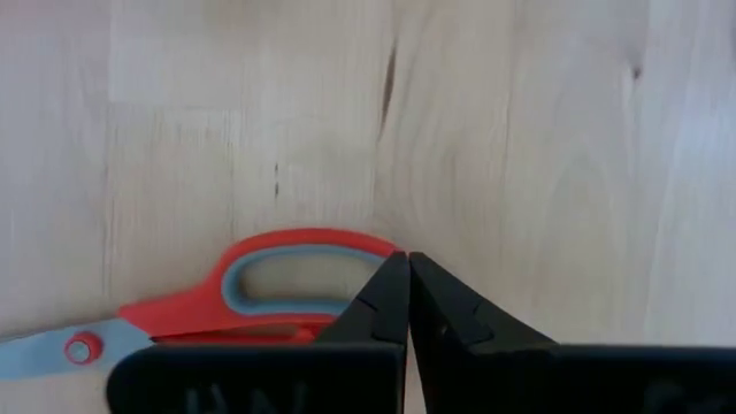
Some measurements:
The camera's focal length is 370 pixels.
Estimate the distance between the camera and point (152, 296). [meters] Leave out the unit.
=> 0.133
Give me the depth of point (166, 198). [meters] Leave out the unit.
=> 0.131
Between point (361, 296) and point (680, 213), what's closest to the camera?
=> point (361, 296)
Distance of point (81, 332) from the lens, in meters? Leave out the unit.
=> 0.127
Check whether the distance from the camera to point (590, 261) exceeds 0.06 m. Return a boolean.
=> true
In the actual world, point (590, 261) is how far from point (361, 296), in meters? Leave out the unit.
=> 0.101
